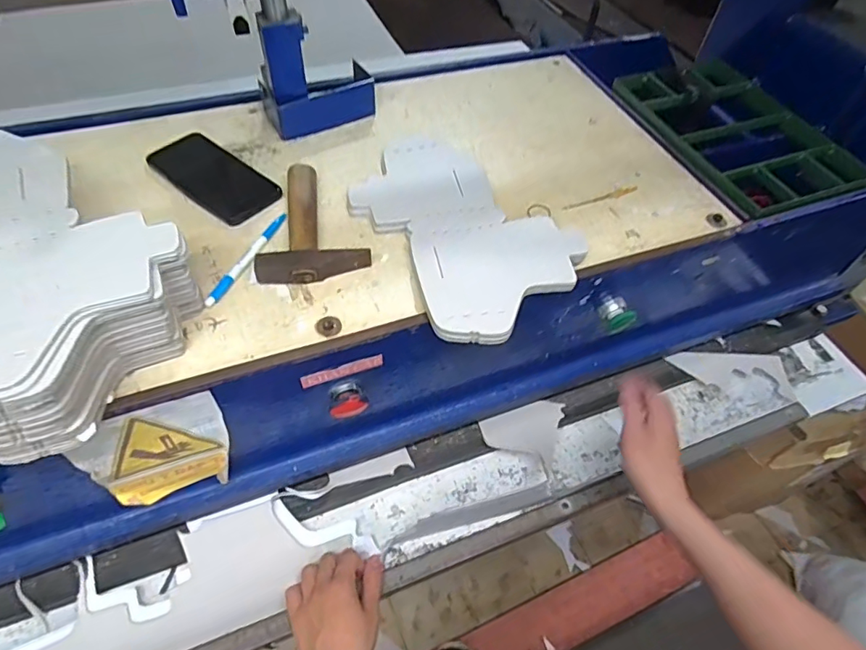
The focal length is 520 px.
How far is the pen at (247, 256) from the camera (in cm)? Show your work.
Opposite edges: (283, 213), (206, 307)
Physical size parallel to the image plane ≈ 12.5 cm
Size in the image = √((283 − 206)² + (307 − 213)²) = 122 px
Distance from the camera = focal length × physical size ÷ size in the image = 520 × 12.5 ÷ 122 = 53.3 cm
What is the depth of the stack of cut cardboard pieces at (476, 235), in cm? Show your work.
Opposite edges: (384, 150), (516, 318)
Physical size parallel to the image plane ≈ 23.3 cm
Size in the image = √((516 − 384)² + (318 − 150)²) = 214 px
Distance from the camera = focal length × physical size ÷ size in the image = 520 × 23.3 ÷ 214 = 56.6 cm
